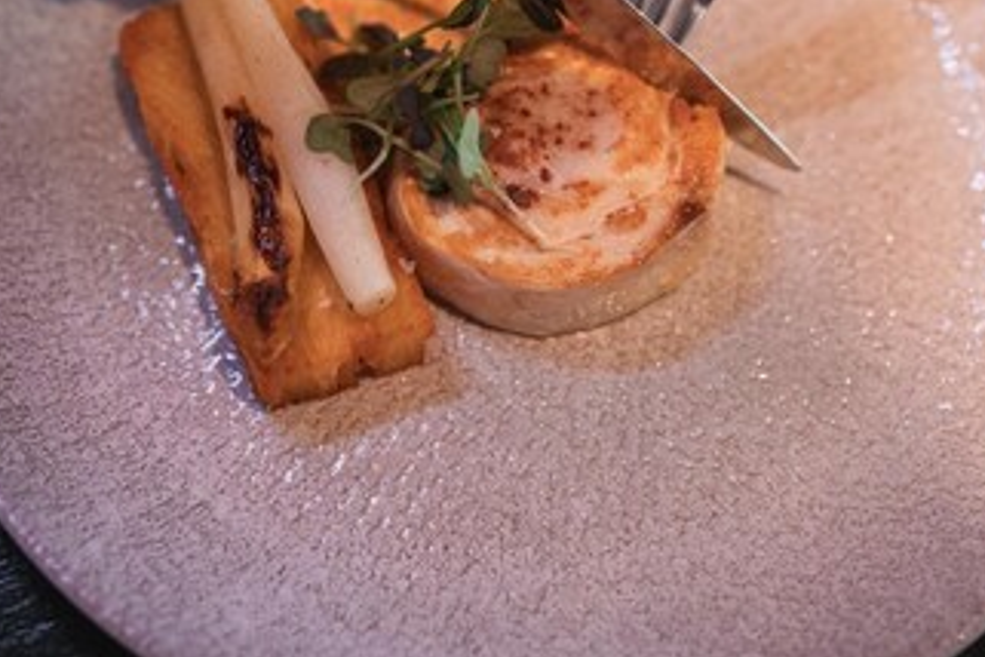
In real life, the grilled bread is about 3.5 in long.
The real width of the grilled bread is roughly 1.5 in.
